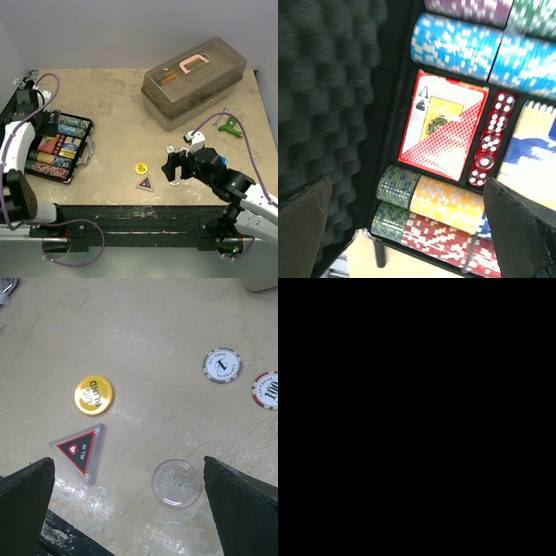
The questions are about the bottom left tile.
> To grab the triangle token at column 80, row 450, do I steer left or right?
left
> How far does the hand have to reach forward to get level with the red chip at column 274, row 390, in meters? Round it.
0.11 meters
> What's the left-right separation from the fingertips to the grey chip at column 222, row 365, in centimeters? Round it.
right by 10 centimeters
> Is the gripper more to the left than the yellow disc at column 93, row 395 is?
no
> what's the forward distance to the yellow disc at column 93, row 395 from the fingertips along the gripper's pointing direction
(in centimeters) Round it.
15 centimeters
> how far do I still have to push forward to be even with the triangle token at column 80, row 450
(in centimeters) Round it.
9 centimeters
